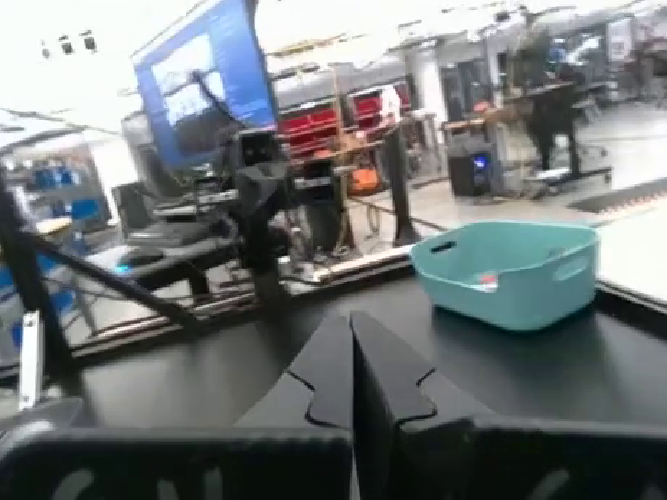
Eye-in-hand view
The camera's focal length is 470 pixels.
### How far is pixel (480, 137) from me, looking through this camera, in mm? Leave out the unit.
4709

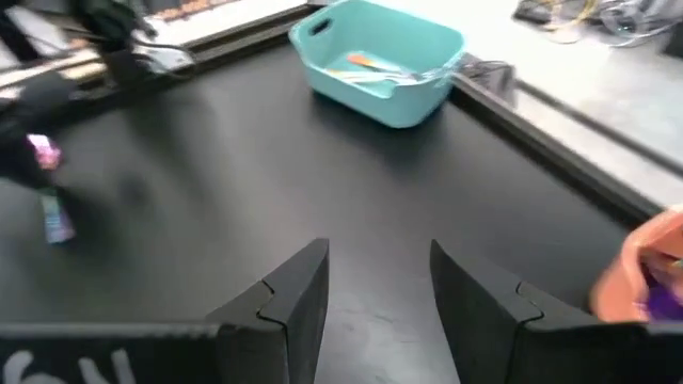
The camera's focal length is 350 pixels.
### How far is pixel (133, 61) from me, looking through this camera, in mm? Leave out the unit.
485

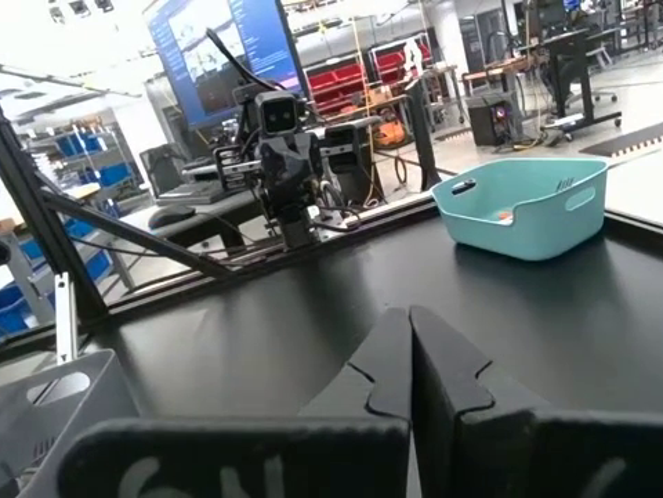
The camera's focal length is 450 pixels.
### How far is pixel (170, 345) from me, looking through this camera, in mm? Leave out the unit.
604

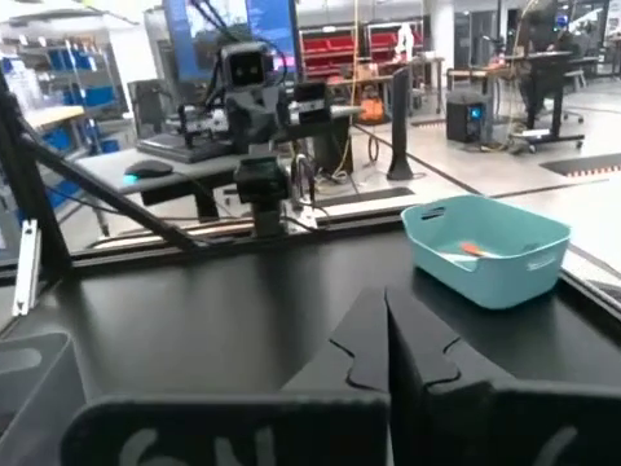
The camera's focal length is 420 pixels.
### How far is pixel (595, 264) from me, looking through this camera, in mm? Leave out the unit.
2178

